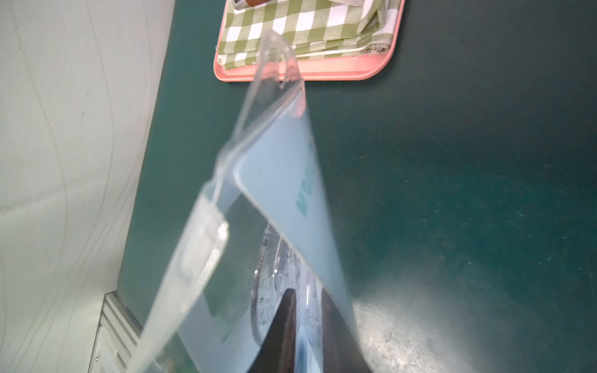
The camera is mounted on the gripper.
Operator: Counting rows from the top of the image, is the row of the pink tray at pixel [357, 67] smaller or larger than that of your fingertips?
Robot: smaller
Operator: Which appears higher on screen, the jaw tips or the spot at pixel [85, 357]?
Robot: the jaw tips
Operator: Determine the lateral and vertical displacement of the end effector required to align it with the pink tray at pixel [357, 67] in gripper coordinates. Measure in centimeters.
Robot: 6.1 cm right / 9.0 cm up
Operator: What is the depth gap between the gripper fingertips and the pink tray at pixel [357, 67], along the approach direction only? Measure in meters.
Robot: 0.223 m
